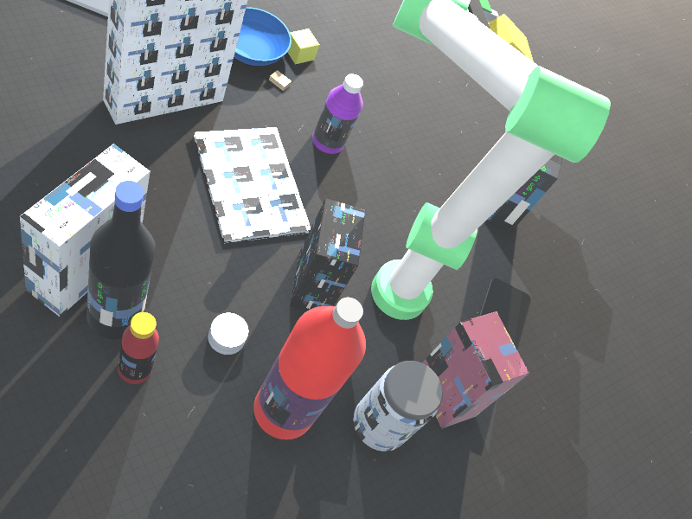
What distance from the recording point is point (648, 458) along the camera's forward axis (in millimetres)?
1243

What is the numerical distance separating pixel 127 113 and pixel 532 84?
721 millimetres

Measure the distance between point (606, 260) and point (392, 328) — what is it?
1.532ft

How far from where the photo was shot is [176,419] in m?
1.05

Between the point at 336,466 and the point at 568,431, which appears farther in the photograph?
the point at 568,431

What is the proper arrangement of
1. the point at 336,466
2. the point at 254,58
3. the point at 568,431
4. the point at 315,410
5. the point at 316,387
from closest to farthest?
the point at 316,387 < the point at 315,410 < the point at 336,466 < the point at 568,431 < the point at 254,58

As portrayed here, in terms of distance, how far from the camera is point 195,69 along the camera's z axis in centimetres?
125.0

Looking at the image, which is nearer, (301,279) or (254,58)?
(301,279)

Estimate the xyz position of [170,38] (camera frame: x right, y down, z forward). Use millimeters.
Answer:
(-259, -326, 1161)

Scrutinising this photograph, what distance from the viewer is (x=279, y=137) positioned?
1342 mm

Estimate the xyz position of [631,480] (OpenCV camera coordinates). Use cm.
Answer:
(44.0, 34.1, 121.3)

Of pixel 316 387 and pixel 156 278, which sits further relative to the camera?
pixel 156 278

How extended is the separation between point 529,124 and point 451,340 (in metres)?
0.40

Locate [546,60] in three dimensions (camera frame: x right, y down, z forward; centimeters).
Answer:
(42.9, -42.7, 168.3)

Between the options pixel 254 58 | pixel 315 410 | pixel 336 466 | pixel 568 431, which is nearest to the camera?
pixel 315 410

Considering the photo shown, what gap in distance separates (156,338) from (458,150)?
72.4cm

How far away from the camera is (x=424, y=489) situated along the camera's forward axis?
1106 mm

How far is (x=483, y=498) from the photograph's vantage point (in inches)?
44.31

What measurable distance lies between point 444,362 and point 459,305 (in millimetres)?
189

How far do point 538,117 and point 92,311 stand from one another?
0.62 m

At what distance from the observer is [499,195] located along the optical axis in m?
0.92

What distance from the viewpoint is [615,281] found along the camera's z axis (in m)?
1.42

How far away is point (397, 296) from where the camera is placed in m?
1.22
